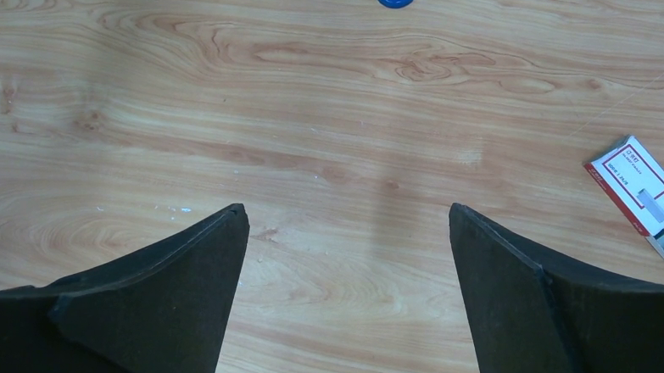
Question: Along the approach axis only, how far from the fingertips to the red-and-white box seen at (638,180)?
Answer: 3.4 in

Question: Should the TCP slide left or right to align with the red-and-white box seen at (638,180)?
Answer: right

